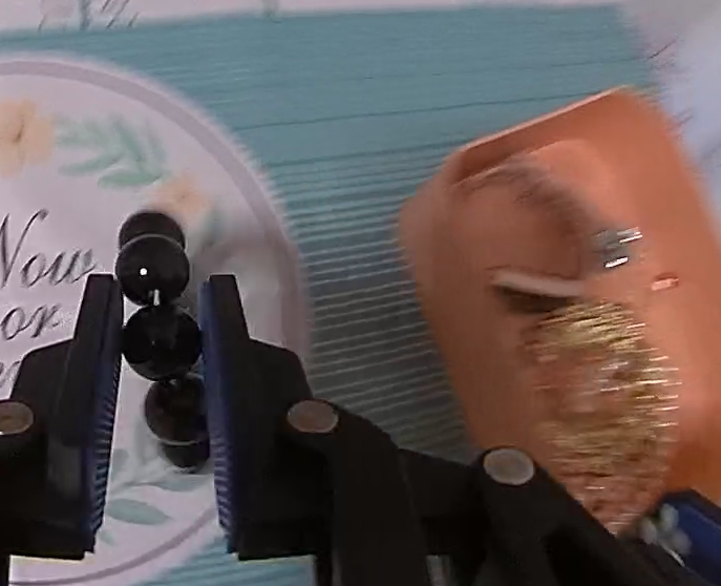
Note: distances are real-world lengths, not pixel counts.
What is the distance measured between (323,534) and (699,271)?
0.857ft

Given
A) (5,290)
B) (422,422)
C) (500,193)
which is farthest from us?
(500,193)

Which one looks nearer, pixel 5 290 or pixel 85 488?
pixel 85 488

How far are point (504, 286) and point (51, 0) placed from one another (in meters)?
0.22

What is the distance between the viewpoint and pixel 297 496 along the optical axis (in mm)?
80

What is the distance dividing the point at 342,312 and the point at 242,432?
155 mm

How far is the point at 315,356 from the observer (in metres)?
0.23

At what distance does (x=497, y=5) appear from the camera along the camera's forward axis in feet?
0.99

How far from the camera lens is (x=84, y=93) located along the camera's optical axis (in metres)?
0.22

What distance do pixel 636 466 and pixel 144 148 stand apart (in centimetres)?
24.9

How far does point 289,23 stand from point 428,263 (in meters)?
0.12

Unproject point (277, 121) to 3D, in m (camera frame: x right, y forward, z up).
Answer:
(-0.032, 0.247, 0.068)

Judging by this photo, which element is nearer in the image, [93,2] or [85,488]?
[85,488]

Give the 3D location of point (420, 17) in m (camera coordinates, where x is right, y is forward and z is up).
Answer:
(0.033, 0.283, 0.125)

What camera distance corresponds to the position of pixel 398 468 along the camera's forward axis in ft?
0.26

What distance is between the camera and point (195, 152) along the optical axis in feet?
0.76

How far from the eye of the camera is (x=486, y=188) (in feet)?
0.88

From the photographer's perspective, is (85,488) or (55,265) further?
(55,265)

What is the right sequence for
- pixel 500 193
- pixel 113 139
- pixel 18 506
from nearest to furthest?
pixel 18 506
pixel 113 139
pixel 500 193

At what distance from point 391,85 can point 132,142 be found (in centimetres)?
11.4

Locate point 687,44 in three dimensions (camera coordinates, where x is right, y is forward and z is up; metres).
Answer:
(0.304, 0.491, 0.186)

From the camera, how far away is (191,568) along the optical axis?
8.03 inches

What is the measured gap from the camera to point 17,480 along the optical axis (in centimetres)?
7.1
